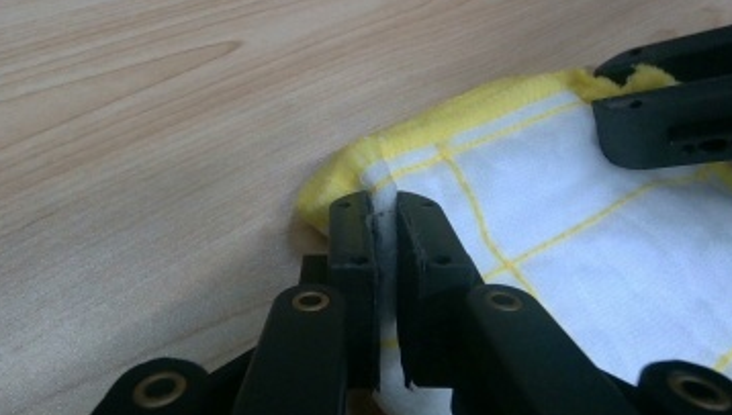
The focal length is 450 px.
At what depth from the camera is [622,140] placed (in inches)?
4.66

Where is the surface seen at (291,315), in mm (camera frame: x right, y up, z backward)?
(-12, -17, -67)

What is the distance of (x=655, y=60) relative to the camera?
0.389 feet

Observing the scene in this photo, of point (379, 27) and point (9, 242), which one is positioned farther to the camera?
point (379, 27)

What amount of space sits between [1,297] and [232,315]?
48 mm

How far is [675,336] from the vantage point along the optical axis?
10.3 cm

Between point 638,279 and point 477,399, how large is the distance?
0.065m

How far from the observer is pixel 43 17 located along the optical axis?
0.395 feet

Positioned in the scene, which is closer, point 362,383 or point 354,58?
point 362,383

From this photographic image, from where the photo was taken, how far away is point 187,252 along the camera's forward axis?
4.02 inches

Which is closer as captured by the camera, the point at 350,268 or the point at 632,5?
the point at 350,268

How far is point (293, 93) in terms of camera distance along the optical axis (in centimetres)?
13.0

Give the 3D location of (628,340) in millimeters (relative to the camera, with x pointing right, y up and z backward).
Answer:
(58, -29, -100)

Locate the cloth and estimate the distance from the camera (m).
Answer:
(602,225), 0.117 m

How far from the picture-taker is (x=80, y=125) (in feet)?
0.358

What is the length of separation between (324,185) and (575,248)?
6.3 centimetres

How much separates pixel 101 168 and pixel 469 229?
0.090 m

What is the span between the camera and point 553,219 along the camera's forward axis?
0.113 metres
